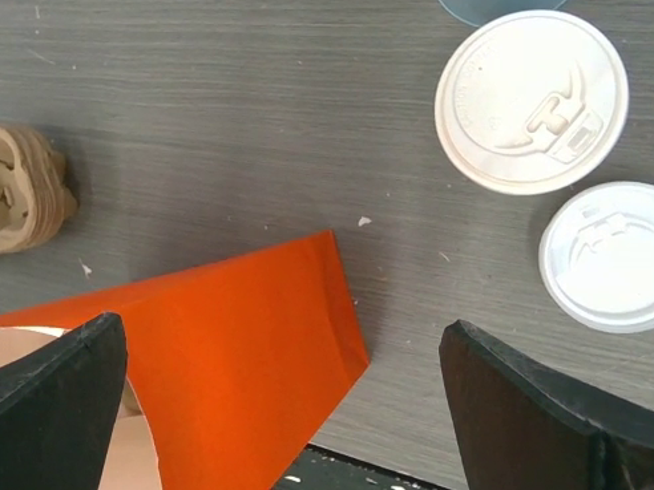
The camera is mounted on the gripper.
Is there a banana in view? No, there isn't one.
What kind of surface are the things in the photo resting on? They are resting on a grey surface with a streaky, wood-like grain.
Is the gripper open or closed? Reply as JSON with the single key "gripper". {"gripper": "open"}
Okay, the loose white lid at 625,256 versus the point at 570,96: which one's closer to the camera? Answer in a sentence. Of the point at 570,96 and the loose white lid at 625,256, the one nearer the lens is the point at 570,96.
